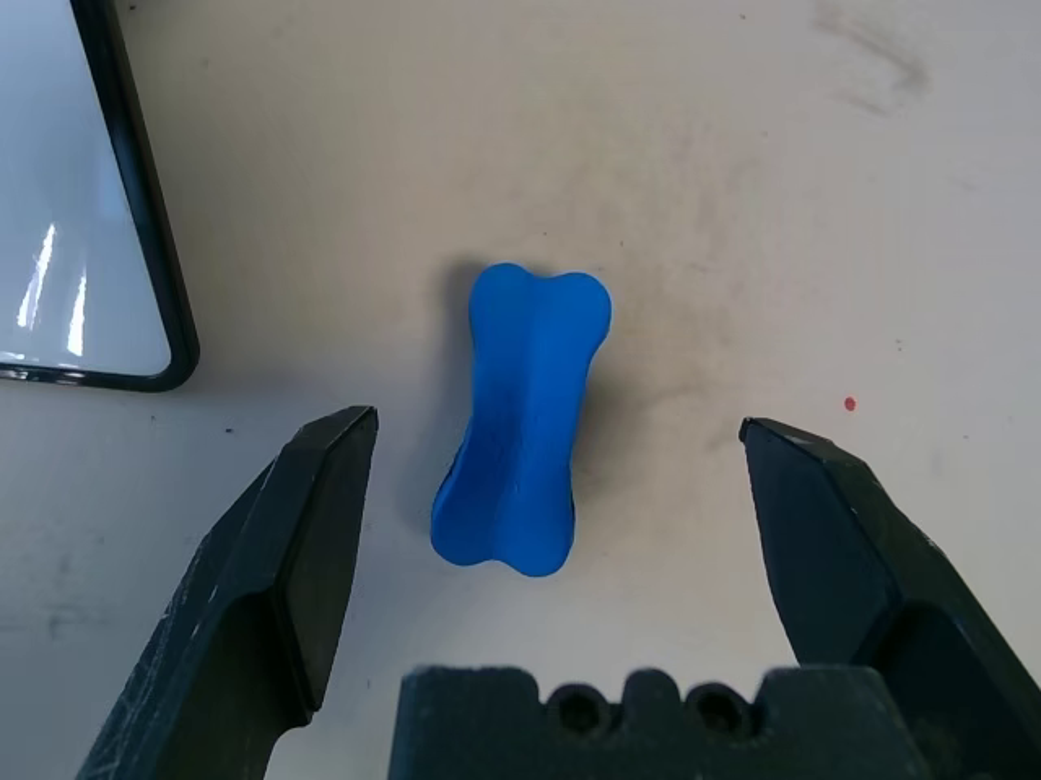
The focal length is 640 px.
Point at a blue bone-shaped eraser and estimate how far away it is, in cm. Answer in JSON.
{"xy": [521, 418], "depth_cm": 15.0}
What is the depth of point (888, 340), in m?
0.173
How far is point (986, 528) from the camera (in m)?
0.174
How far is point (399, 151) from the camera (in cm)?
16.3
